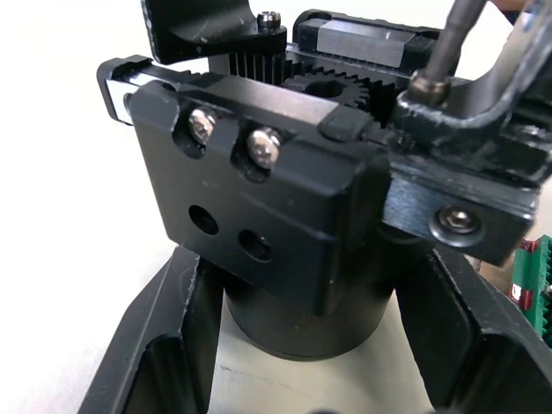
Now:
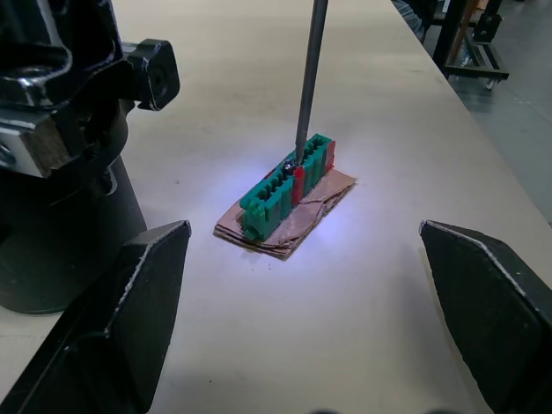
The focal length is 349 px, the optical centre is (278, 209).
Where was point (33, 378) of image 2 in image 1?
on the gripper
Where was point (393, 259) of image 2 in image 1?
out of view
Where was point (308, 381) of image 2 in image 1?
out of view
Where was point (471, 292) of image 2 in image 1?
on the gripper
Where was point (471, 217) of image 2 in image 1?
out of view
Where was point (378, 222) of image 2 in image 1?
out of view
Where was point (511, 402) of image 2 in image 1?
on the gripper
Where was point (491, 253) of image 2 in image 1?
on the gripper
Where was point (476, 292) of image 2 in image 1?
on the gripper
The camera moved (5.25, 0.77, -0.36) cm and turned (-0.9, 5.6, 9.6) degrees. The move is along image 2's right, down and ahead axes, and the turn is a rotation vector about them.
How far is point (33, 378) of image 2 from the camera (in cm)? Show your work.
In image 1: it moves with the camera, so can't triangulate
Depth by eye ≈ 5.4 cm
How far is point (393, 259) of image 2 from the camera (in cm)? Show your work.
In image 1: out of view, so can't triangulate
Depth by eye ≈ 10.9 cm
